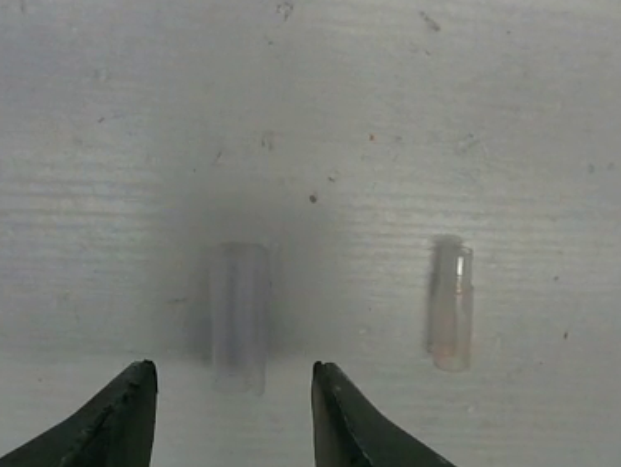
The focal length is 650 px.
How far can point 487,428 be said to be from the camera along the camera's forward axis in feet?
0.619

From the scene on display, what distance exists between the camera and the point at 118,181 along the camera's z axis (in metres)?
0.159

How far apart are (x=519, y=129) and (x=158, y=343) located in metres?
0.108

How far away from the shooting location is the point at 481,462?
7.57 inches

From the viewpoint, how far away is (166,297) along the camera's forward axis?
169mm

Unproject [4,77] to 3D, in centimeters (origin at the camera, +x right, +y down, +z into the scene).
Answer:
(-7.2, -3.7, 14.9)

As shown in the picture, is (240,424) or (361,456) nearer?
(361,456)

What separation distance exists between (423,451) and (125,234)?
0.325 ft

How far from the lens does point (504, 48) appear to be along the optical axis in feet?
0.512

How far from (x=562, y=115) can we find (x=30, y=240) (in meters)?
0.136

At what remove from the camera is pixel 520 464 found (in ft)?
0.635

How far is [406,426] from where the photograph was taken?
18.7 centimetres

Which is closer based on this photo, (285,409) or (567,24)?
(567,24)

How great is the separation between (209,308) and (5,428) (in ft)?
0.232

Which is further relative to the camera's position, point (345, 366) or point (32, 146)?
point (345, 366)

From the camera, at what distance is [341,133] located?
15.9cm

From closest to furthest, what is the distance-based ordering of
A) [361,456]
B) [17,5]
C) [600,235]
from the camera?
[361,456] < [17,5] < [600,235]

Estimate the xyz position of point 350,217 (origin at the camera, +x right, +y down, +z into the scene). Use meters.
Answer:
(0.010, -0.004, 0.166)

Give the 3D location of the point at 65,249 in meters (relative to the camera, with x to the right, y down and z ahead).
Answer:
(-0.063, 0.004, 0.163)

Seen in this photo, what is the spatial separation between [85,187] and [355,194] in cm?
6.7

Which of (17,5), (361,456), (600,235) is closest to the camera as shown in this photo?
(361,456)

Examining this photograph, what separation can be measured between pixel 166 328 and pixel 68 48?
0.074m

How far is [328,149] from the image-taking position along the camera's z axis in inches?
6.31
